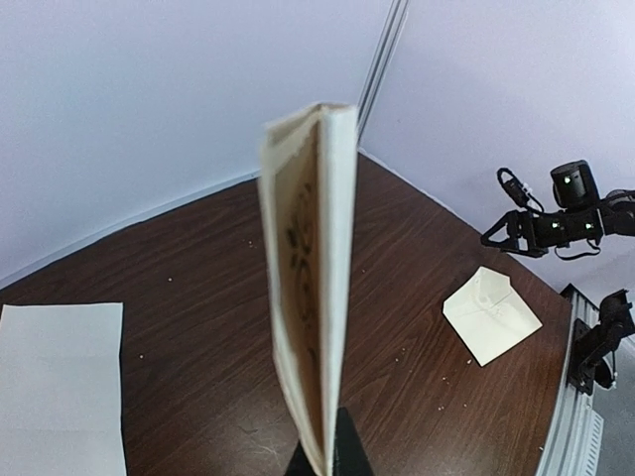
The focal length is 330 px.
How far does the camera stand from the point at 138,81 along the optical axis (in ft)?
1.225

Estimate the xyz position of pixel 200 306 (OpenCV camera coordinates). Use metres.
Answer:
(-0.164, 0.077, 0.413)

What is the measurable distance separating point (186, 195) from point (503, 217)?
0.556 meters

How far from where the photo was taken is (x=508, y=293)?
59.9 centimetres

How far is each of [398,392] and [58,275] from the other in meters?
0.497

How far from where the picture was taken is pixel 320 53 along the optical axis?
61.2 centimetres

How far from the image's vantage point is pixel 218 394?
33.6 cm

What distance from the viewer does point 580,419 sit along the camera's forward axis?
0.404 metres

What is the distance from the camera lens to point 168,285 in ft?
1.379

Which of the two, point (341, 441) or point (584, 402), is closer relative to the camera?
point (341, 441)

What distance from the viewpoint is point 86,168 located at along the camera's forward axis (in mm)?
384

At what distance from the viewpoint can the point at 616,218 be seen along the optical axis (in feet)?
1.208

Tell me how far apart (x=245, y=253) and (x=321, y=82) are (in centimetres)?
42.4

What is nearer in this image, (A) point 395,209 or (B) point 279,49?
(B) point 279,49

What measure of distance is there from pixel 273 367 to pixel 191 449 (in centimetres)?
13.9

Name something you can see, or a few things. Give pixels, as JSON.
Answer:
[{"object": "letter", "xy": [313, 288]}]

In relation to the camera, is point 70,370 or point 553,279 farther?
point 553,279

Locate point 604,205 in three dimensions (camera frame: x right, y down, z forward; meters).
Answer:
(0.429, -0.065, 0.389)
